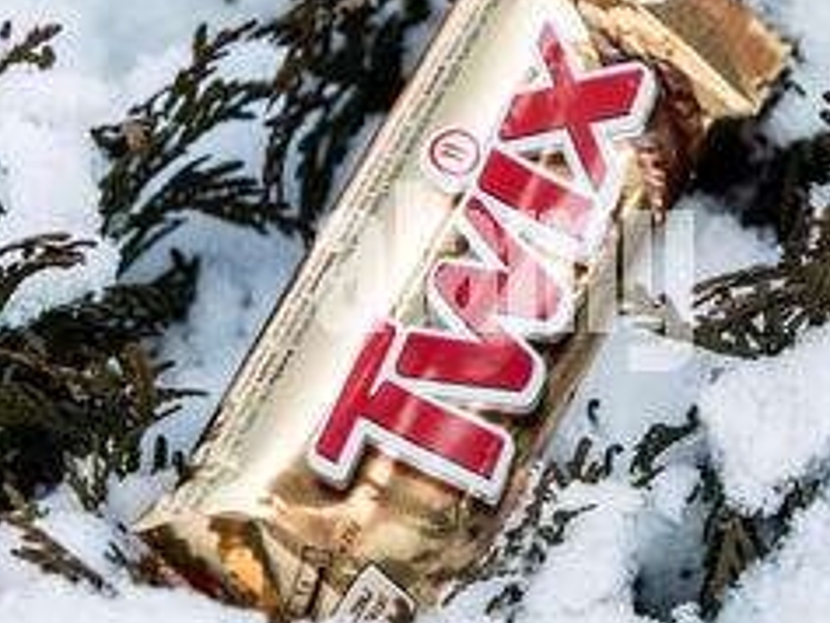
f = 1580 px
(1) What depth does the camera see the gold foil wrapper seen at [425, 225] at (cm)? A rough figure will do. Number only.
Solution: 26
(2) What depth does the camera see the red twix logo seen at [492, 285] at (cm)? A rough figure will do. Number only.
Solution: 26
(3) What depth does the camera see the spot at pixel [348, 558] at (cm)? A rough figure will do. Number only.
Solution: 25
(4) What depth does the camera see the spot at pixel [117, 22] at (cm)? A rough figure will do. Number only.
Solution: 33
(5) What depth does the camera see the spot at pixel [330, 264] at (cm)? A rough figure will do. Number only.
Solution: 26
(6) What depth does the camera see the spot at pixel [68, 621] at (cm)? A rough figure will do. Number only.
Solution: 23
